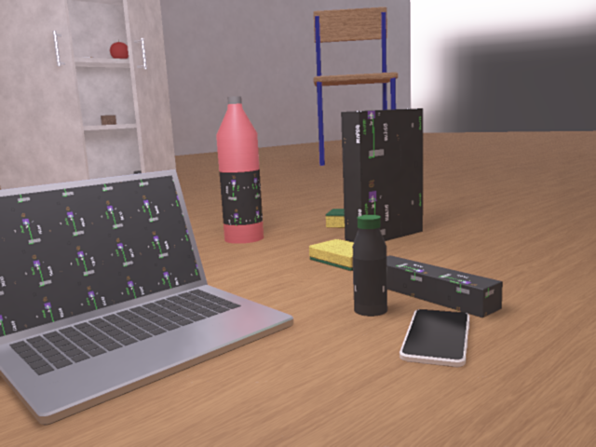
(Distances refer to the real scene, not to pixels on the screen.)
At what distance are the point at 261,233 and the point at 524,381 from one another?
0.72m

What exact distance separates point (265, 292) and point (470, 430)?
1.382 feet

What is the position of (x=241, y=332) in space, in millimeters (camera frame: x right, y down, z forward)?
(-68, 132, 629)

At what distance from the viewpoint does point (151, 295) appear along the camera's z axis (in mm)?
760

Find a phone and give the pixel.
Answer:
[437, 338]

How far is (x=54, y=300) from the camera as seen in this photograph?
676 millimetres

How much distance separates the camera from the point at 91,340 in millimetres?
628

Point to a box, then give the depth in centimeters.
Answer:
(444, 287), 70.6 centimeters

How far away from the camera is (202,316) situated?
686 mm

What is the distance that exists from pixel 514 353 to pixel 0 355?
1.897 feet

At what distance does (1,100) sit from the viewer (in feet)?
5.68

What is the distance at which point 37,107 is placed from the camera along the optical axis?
1718mm

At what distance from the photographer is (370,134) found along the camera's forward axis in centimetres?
101.9

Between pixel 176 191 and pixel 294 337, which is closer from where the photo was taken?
pixel 294 337

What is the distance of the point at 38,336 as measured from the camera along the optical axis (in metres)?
0.65

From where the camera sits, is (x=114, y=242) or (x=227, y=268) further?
(x=227, y=268)

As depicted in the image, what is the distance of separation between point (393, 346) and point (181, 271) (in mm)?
357

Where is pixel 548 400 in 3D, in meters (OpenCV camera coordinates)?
(0.228, 0.161, 0.475)

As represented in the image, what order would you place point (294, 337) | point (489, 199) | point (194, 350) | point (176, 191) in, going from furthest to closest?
point (489, 199)
point (176, 191)
point (294, 337)
point (194, 350)

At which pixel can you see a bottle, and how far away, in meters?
(370, 268), 0.677 meters
